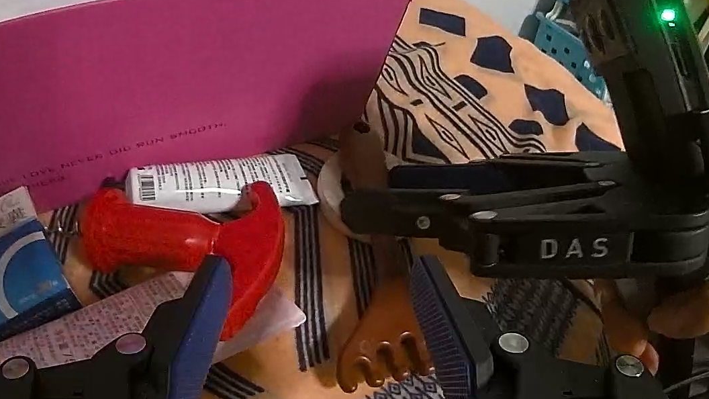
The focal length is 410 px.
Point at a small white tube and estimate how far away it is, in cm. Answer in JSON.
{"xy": [205, 187], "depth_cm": 18.7}
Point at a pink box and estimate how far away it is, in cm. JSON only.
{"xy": [52, 41], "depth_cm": 11.7}
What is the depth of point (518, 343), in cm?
7.2
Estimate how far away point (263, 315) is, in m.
0.155
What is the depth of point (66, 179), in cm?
16.5
